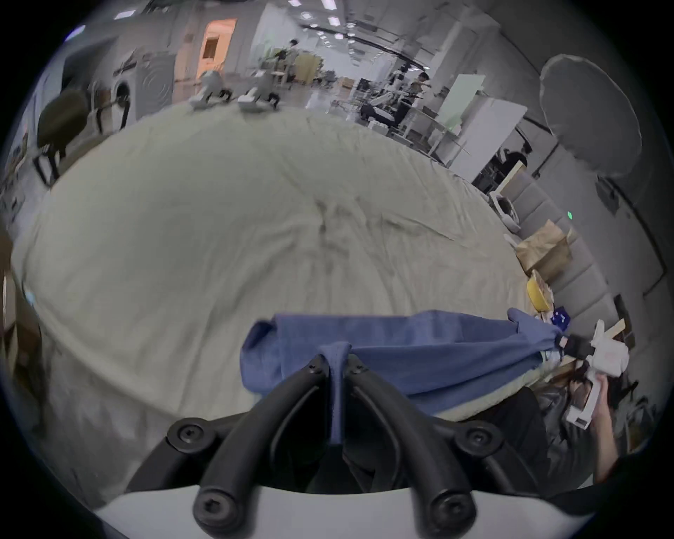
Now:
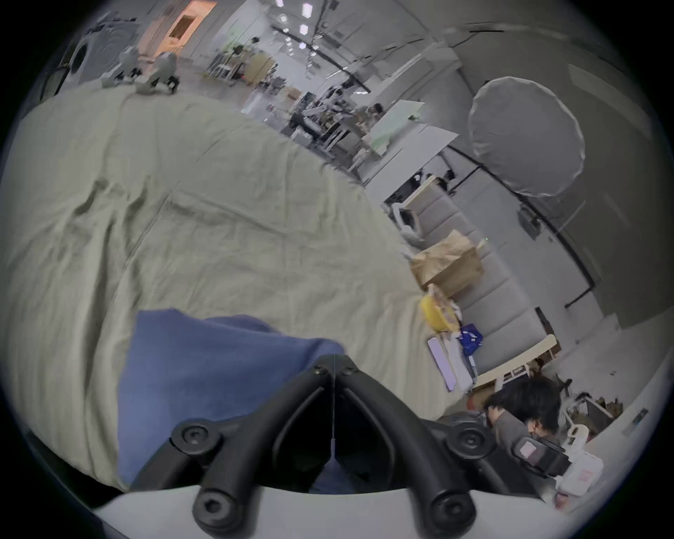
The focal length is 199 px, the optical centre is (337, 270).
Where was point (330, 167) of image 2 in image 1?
[435, 164]
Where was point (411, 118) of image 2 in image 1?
[477, 93]
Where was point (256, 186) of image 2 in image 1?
[416, 198]
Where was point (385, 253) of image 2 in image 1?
[498, 244]
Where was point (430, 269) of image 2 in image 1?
[532, 257]
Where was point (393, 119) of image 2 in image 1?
[459, 96]
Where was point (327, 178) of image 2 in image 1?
[441, 177]
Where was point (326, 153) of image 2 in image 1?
[403, 139]
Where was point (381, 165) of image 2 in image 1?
[459, 146]
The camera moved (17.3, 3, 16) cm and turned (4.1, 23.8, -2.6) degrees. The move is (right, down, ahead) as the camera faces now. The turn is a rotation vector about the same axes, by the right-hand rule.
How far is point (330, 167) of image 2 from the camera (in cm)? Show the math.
Match in image 1: (435, 164)
Lens distortion: too large to triangulate
Estimated depth ≈ 91.5 cm
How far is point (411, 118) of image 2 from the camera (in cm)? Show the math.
Match in image 1: (477, 93)
Lens distortion: too large to triangulate
Estimated depth ≈ 326.9 cm
